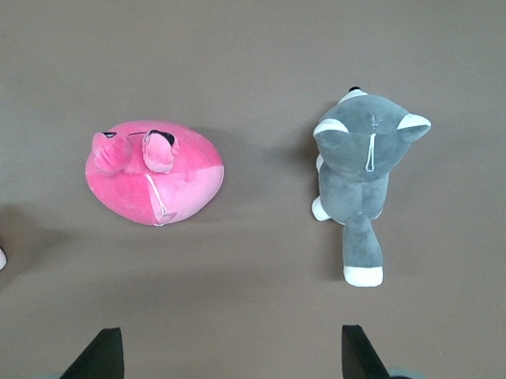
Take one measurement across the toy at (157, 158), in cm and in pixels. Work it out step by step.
Real span ≈ 14.3 cm
Edge pixels: (141, 223), (166, 123)
Apparent span = sqrt((166 - 141)^2 + (223 - 123)^2) = 103 px
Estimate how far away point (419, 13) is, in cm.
58.8
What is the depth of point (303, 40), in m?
0.59
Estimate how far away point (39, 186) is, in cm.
61.7
